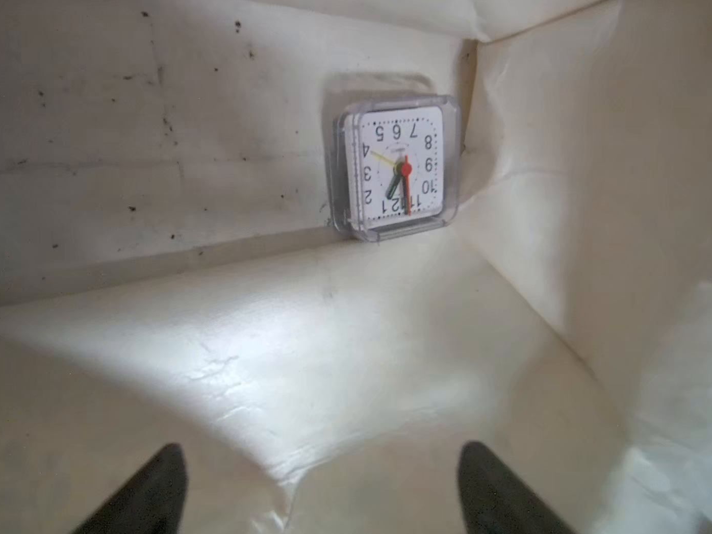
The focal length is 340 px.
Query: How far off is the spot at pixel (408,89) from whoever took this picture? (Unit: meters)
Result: 0.191m.
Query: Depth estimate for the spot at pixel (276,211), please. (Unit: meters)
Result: 0.169m.
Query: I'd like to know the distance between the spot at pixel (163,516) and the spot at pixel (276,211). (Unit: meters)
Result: 0.123m.
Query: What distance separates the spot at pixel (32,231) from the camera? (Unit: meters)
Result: 0.126m.
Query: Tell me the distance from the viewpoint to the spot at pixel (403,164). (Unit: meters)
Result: 0.184m.
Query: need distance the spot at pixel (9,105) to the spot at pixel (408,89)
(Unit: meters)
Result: 0.180m.
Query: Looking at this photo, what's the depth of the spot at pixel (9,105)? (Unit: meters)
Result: 0.120m.
